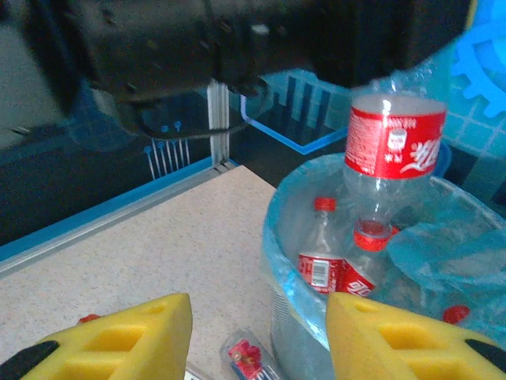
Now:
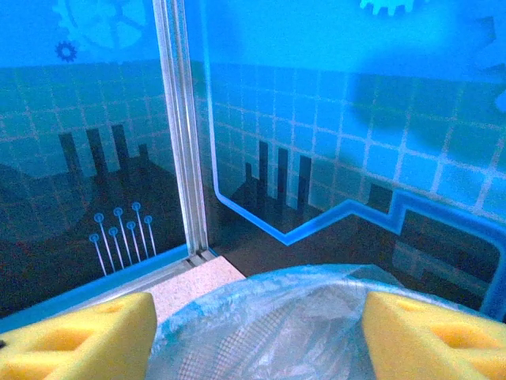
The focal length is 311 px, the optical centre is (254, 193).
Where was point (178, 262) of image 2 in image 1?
[206, 170]
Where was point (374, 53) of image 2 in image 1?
hidden
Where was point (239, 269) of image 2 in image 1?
[258, 174]
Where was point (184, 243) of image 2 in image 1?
[209, 155]
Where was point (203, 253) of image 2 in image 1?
[226, 163]
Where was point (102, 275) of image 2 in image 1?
[151, 180]
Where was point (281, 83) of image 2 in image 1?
hidden
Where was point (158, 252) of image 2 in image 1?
[191, 162]
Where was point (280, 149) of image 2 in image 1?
[306, 84]
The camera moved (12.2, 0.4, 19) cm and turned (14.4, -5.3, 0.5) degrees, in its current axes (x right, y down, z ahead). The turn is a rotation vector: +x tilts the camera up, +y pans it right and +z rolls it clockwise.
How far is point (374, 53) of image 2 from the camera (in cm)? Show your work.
Same point in image 1: hidden, so can't triangulate
Estimated depth ≈ 29.4 cm
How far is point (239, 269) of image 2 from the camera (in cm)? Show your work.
Same point in image 1: (258, 174)
Lens distortion: small
With the camera's turn undone = (258, 174) rotated by (-14.4, 5.3, -0.5) degrees = (288, 253)
Parallax in x = 288 − 239 = 49 px
Pixels from centre = 288 − 254 = 34 px
Depth = (focal length × move right − pixels from centre × move ahead) ÷ parallax = (311 × 12.2 − 34 × 19) ÷ 49 = (3794.2 − 646) ÷ 49 = 3148.2 ÷ 49 = 64.2 cm
